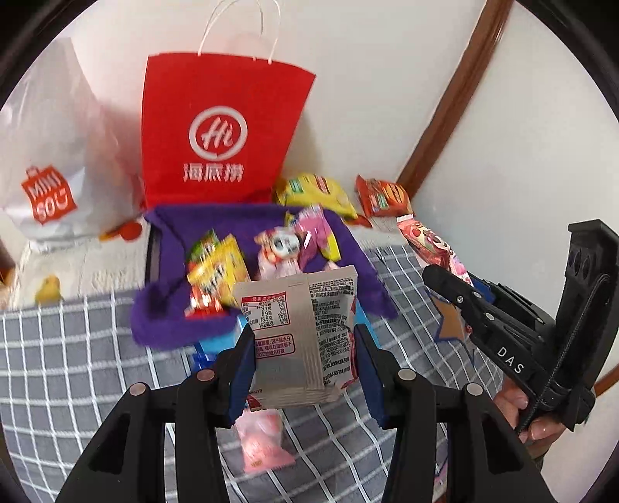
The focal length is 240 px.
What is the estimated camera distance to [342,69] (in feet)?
1.185

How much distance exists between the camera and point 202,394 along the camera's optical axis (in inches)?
2.47

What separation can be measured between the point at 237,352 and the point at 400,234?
56.4 cm

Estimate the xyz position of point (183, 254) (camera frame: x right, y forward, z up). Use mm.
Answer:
(-175, 313, 21)

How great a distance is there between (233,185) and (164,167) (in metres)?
0.119

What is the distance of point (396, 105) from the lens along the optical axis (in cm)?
46.9

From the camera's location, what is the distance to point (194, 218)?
349 millimetres

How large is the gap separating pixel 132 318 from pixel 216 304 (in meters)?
0.105

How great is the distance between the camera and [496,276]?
18.72 inches

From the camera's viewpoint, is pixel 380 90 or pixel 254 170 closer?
pixel 254 170

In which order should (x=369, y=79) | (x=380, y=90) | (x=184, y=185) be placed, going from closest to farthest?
1. (x=184, y=185)
2. (x=369, y=79)
3. (x=380, y=90)

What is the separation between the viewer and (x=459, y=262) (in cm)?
16.2

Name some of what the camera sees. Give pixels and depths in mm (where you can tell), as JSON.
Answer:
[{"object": "grey snack packet", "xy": [298, 333], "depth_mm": 105}, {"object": "purple fuzzy box", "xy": [178, 228], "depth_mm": 339}, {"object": "yellow packet", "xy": [217, 275], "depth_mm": 246}, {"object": "pink snack", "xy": [263, 441], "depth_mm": 191}, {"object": "checked blanket", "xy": [77, 348]}]

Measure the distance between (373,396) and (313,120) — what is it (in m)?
0.525

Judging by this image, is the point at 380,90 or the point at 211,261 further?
the point at 380,90

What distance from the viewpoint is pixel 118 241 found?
289mm

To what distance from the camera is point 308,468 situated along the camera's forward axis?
0.190 metres

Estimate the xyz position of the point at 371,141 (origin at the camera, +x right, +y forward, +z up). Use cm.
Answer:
(17.3, 54.4, 33.4)
